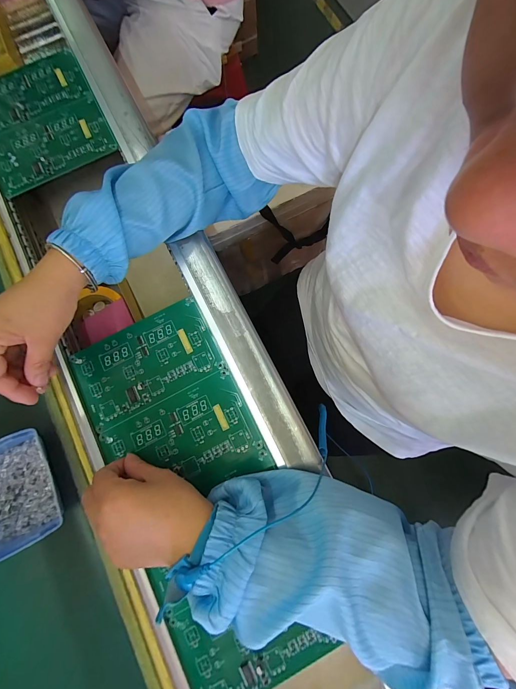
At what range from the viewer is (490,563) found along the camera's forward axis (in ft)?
0.755

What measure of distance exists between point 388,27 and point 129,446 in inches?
17.68

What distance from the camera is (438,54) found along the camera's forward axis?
0.146 metres

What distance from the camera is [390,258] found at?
0.866 ft

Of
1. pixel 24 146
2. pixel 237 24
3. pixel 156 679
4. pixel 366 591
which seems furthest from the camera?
pixel 237 24

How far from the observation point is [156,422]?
357mm

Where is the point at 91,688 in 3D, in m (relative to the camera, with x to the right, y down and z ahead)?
(-0.171, 0.352, 0.348)

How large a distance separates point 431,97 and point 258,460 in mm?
361

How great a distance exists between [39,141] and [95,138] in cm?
8.7

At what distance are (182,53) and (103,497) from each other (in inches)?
42.60

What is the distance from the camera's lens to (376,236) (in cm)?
26.5

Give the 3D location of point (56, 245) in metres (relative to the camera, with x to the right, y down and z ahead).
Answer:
(-0.199, -0.100, 0.278)

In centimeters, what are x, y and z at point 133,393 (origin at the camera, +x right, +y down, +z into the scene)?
(-15.1, 5.6, 36.2)

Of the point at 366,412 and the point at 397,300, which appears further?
the point at 366,412

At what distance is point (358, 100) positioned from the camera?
0.626ft

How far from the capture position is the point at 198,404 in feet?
1.161

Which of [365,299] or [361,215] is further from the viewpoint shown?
[365,299]

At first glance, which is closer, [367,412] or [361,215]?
[361,215]

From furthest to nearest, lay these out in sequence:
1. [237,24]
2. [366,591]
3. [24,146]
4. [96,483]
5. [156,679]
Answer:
[237,24] > [24,146] > [156,679] > [96,483] > [366,591]

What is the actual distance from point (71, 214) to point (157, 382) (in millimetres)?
208

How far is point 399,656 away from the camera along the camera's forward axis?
0.254 meters

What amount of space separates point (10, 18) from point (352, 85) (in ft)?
3.492

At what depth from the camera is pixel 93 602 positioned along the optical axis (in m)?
0.361
